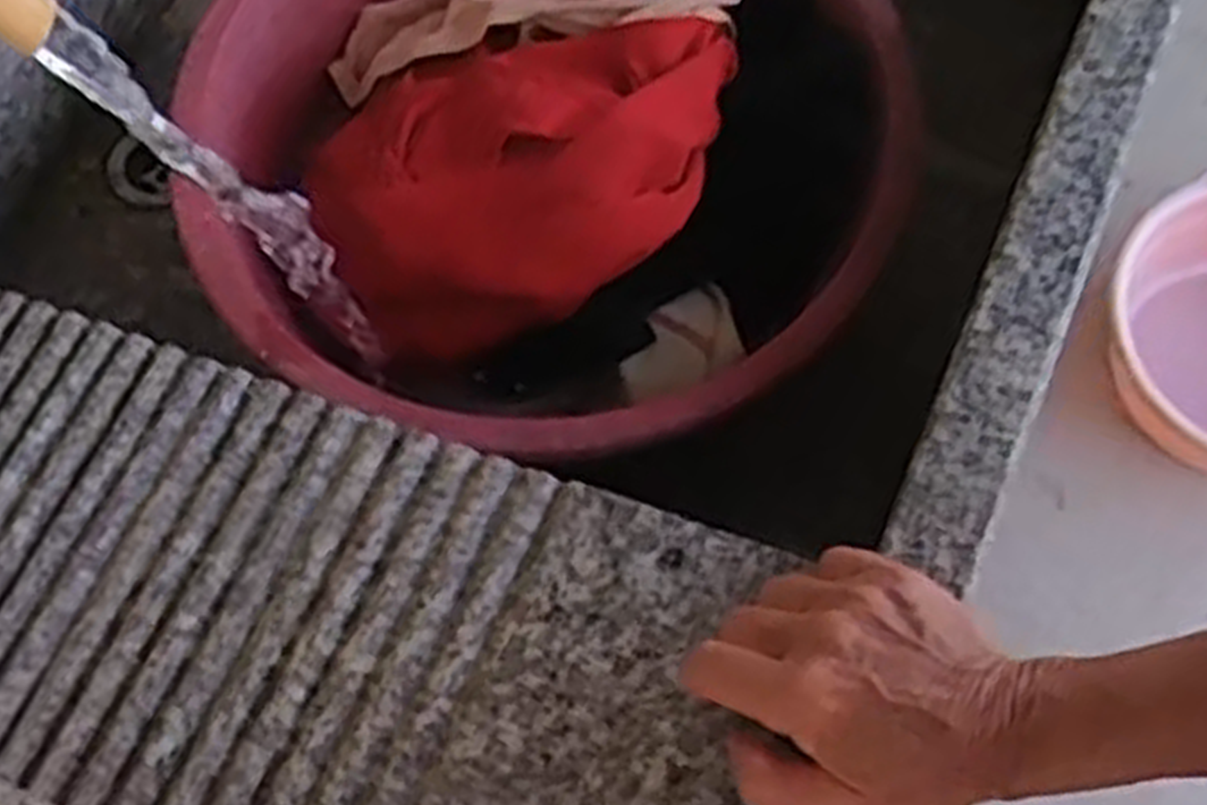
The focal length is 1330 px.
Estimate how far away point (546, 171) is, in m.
0.602
